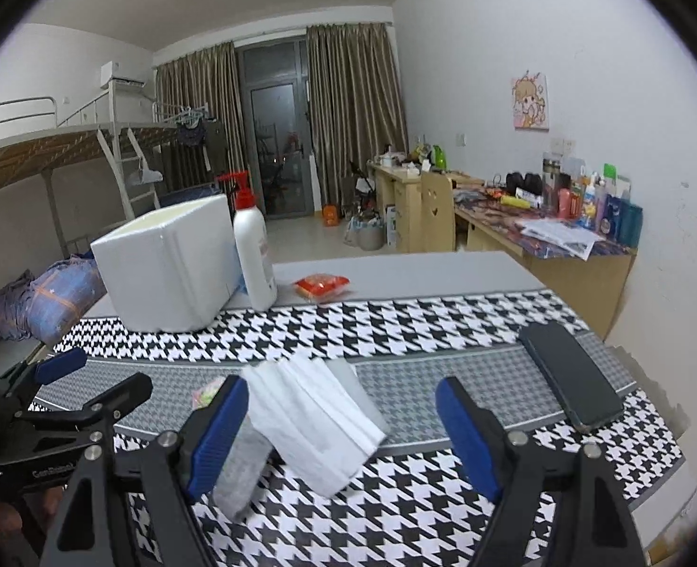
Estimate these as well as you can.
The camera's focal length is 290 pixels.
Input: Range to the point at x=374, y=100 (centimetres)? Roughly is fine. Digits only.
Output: 320
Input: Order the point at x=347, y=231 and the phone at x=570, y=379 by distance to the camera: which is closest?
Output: phone at x=570, y=379
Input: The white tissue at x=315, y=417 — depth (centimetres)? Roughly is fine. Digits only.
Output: 20
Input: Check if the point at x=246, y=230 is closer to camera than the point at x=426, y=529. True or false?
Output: false
